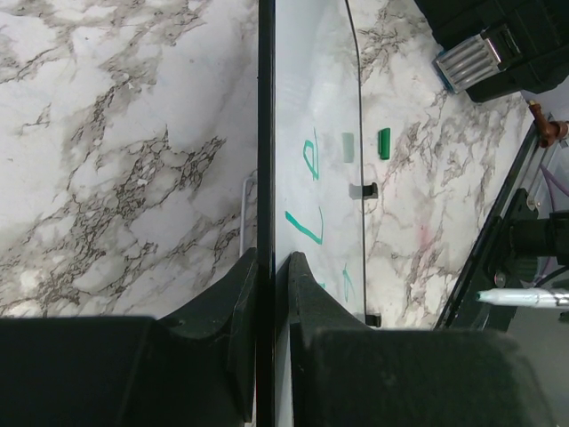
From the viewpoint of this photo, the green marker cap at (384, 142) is 0.46 meters away.
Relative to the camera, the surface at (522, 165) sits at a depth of 0.65 meters.
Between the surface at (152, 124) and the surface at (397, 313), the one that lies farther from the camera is the surface at (397, 313).
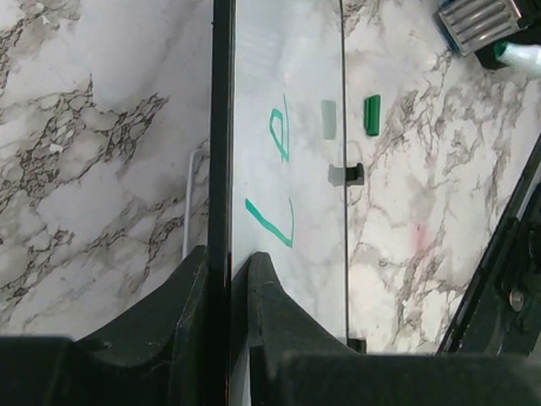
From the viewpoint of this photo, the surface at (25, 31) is 0.29 meters away.
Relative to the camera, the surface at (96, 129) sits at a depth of 0.31 meters.
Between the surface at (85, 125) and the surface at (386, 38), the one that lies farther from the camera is the surface at (386, 38).
